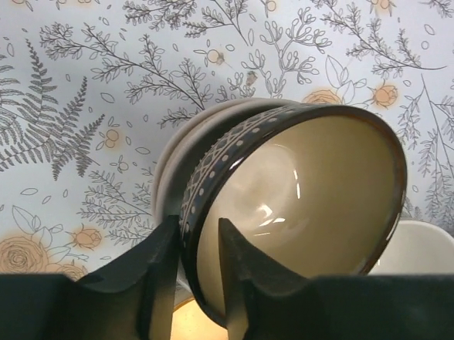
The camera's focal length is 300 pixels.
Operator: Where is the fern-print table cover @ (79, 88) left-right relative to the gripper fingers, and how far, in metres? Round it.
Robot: left 0.09 m
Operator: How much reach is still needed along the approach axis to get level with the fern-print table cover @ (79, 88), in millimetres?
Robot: 109 mm
